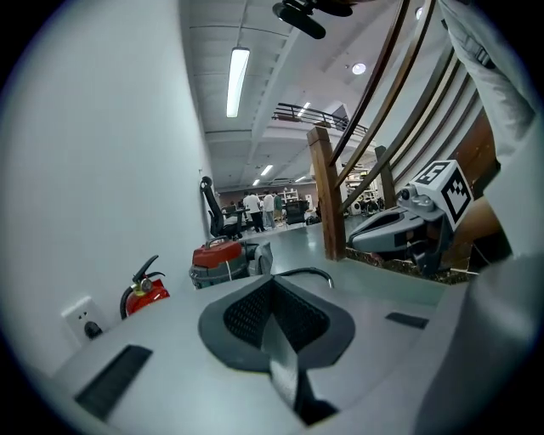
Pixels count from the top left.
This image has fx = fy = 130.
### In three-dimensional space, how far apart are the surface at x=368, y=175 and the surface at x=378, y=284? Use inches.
29.4 inches

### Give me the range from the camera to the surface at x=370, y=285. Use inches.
26.2 inches

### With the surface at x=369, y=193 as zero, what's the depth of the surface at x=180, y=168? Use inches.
-115.0 inches

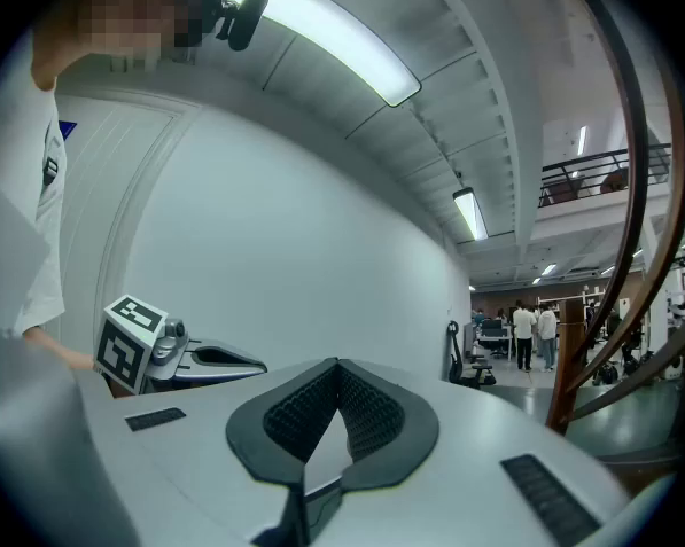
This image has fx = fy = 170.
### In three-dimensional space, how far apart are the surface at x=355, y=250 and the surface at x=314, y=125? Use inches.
37.3 inches

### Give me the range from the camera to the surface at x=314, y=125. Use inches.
39.2 inches

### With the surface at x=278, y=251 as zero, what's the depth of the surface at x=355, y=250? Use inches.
13.1 inches

